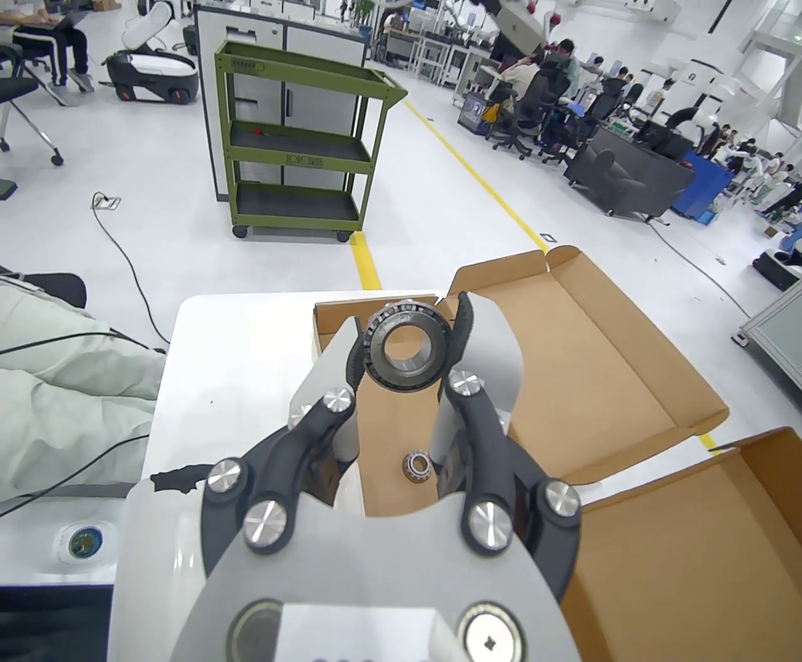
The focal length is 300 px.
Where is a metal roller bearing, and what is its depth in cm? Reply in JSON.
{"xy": [416, 373], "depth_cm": 12.7}
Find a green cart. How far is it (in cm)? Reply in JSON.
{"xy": [257, 203], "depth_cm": 148.0}
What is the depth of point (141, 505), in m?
0.242
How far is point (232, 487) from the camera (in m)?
0.069
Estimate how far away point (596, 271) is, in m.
0.485
